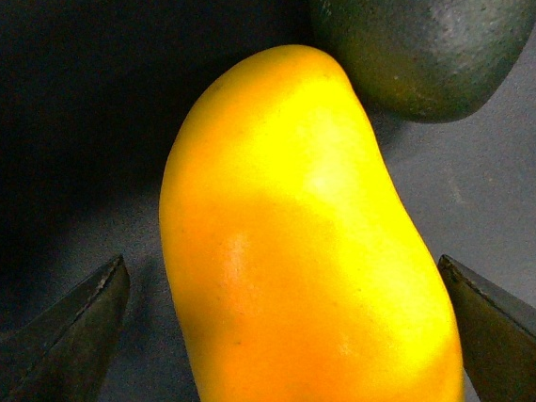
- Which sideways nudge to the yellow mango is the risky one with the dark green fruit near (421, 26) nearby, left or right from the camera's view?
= right
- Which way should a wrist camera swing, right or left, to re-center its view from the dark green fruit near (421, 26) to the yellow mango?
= left
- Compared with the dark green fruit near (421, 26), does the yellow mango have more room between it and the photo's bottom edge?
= no
